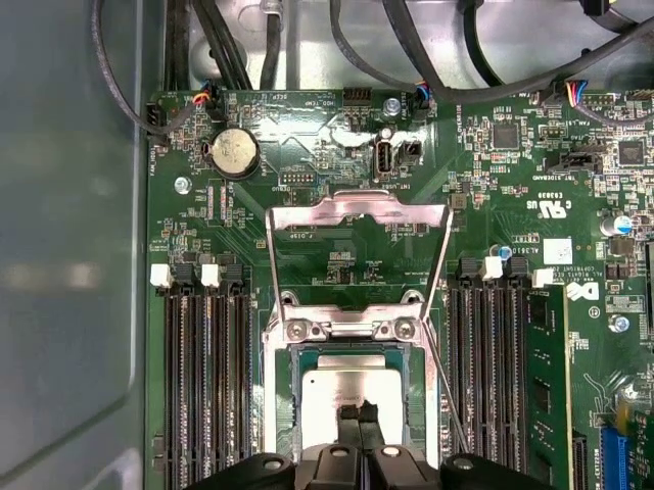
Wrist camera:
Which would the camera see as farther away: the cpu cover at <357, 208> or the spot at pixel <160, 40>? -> It would be the spot at pixel <160, 40>.
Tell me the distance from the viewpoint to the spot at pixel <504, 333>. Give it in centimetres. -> Close to 17.6 cm.
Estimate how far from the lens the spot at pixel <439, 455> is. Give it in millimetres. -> I'd say 176 mm.
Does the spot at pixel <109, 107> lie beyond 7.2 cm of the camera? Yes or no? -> Yes.
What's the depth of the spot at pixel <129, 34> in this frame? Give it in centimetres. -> The spot at pixel <129, 34> sits about 16.8 cm away.
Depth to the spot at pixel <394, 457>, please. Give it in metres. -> Roughly 0.100 m from the viewpoint.
